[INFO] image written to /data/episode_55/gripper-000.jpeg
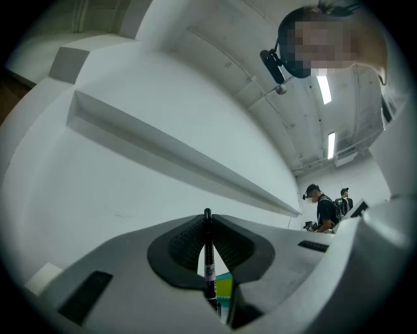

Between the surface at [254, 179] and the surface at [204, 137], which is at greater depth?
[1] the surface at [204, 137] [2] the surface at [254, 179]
2
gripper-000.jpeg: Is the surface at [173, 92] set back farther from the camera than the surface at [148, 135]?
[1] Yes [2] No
1
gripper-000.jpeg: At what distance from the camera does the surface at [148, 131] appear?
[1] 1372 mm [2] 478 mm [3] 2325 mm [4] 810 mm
2
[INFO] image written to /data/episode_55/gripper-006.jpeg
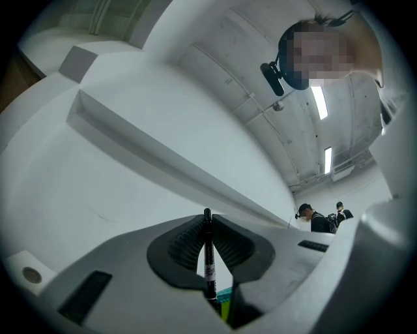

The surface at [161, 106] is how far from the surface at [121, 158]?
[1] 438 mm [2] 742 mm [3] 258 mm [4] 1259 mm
1
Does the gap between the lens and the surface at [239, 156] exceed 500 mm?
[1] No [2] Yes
2
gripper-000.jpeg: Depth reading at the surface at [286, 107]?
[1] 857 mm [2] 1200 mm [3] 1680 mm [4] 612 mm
3
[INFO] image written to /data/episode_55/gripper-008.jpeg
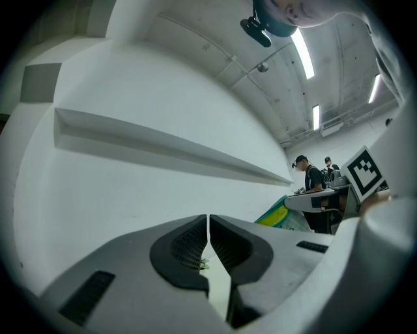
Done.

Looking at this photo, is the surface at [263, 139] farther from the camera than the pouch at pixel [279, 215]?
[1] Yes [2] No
1
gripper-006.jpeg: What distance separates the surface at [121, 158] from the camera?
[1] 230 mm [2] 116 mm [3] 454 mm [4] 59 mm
3
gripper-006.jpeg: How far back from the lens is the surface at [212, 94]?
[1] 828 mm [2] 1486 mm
2
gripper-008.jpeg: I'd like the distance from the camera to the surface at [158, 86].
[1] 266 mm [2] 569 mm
2
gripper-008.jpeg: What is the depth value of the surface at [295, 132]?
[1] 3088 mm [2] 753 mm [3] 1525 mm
1
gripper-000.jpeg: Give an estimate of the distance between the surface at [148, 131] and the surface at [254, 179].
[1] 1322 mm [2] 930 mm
2
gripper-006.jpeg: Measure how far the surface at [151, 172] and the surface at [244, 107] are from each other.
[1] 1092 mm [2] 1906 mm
2
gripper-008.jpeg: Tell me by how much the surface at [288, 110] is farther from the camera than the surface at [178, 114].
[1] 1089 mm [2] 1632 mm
2
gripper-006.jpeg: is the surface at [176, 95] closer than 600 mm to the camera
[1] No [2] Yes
1
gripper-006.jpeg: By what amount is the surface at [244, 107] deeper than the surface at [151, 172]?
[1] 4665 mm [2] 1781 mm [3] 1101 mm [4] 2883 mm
3
